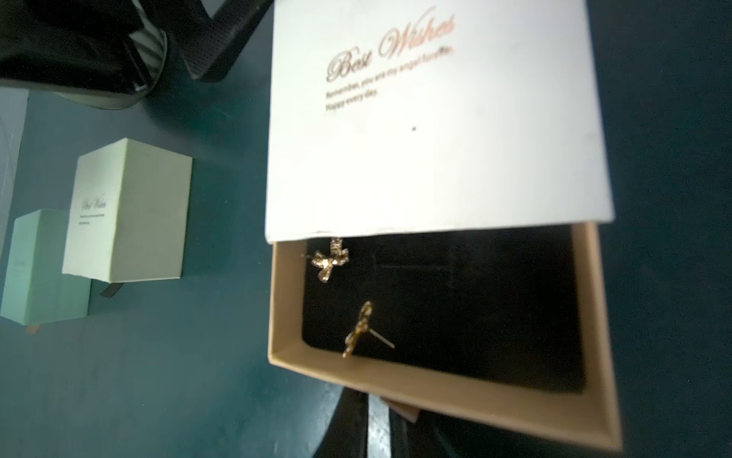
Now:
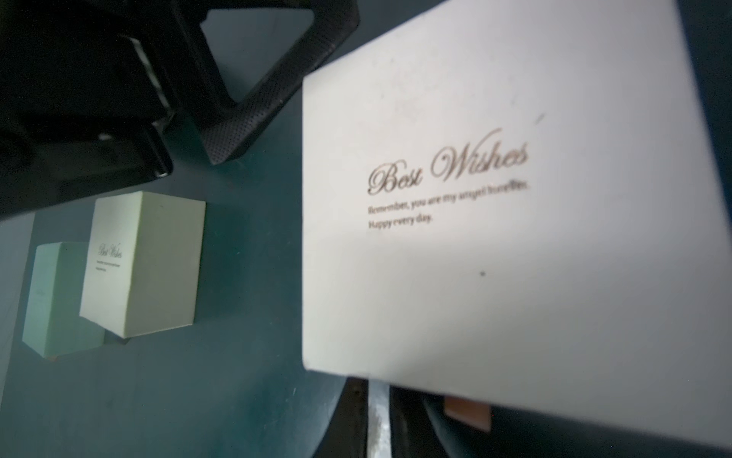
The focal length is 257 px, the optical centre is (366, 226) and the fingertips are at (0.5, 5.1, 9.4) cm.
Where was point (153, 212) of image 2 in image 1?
[138, 160]
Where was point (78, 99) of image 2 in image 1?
out of view
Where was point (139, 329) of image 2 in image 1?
[126, 275]
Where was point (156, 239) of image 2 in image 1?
[142, 188]
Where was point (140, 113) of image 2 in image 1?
[116, 14]
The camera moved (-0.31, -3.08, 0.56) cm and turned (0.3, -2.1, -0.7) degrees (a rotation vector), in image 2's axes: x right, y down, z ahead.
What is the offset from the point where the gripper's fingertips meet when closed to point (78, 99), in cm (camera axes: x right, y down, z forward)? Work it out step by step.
In image 1: out of view, so can't triangulate
Depth ≈ 7.6 cm
Right of the camera ≈ -8.6 cm
Down from the camera ≈ -3.5 cm
Offset = (right, down, depth) - fingertips = (-8.6, -3.5, 7.6) - (0.5, 5.1, 9.4) = (-9.1, -8.6, -1.8) cm
Would the fingertips close on that exact spot? no
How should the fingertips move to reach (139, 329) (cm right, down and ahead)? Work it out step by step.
In image 1: (126, 275)
Lens distortion: small
Corrected for the turn = (126, 275) rotated by (-0.3, 2.1, 0.7) degrees = (142, 272)
Disparity in y = 272 - 329 = -57 px
Pixels from centre = 272 - 226 = 46 px
Depth = (focal length * move down - pixels from centre * move ahead) / disparity = (257 * (-3.08) - 46 * 0.56) / (-57) = (-791.56 - 25.76) / (-57) = -817.32 / (-57) = 14.3 cm
Right of the camera ≈ -12.7 cm
Down from the camera ≈ 5.4 cm
Offset = (right, down, depth) - fingertips = (-12.7, 5.4, 14.3) - (0.5, 5.1, 9.4) = (-13.2, 0.3, 4.9) cm
Would the fingertips close on that exact spot? no
